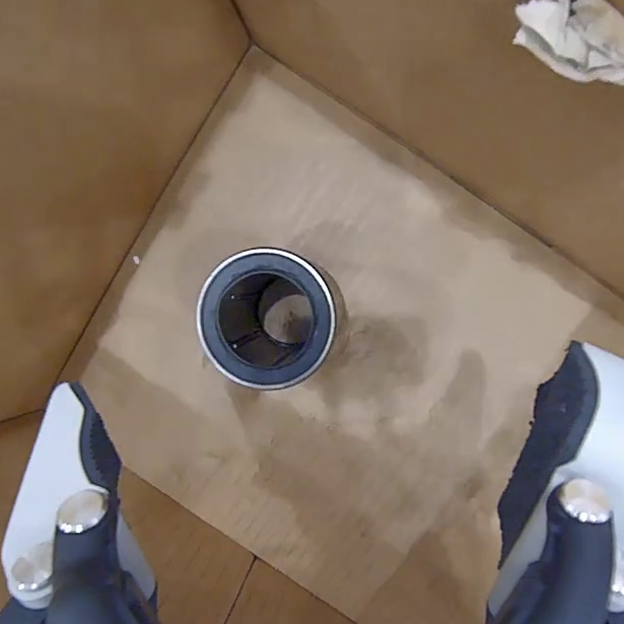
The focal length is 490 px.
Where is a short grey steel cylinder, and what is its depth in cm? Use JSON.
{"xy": [270, 315], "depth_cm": 24.2}
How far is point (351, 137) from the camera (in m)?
0.226
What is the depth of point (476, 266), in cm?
23.0
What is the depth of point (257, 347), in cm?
20.4
